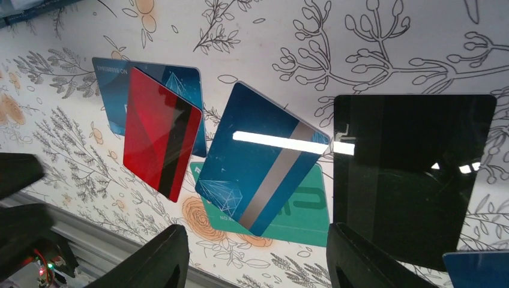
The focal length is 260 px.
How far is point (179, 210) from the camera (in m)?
0.196
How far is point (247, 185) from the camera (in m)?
0.152
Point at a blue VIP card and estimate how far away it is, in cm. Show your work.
Position in the image: (268, 148)
Opposite edges: (214, 137), (295, 188)
Size in pixels = √((295 − 214)² + (188 − 137)²) = 96 px
Actual size ≈ 5.4 cm
Depth = focal length × actual size ÷ size in pixels = 260 × 5.4 ÷ 96 = 14.6 cm
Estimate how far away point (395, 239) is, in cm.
12.5
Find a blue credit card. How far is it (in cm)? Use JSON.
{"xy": [478, 269], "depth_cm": 11.2}
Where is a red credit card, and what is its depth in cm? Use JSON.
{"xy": [163, 119], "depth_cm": 16.0}
